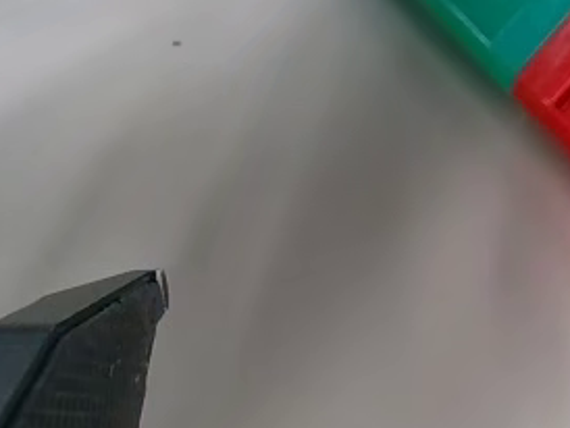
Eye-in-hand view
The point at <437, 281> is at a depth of 22.6 cm.
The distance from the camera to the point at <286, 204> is 24.7 cm.
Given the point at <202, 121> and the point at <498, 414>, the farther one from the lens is the point at <202, 121>.
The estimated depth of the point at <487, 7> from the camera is 25.7 cm.
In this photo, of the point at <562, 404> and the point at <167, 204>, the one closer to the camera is the point at <562, 404>.
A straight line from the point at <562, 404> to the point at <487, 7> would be 12.8 cm long.
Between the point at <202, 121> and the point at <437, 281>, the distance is 9.6 cm.
